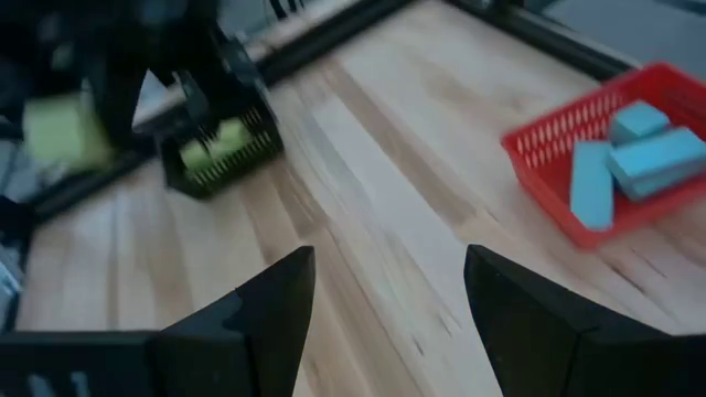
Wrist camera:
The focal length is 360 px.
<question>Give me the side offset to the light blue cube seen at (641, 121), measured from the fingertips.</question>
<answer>right: 222 mm</answer>
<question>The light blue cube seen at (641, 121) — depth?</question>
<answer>291 mm</answer>
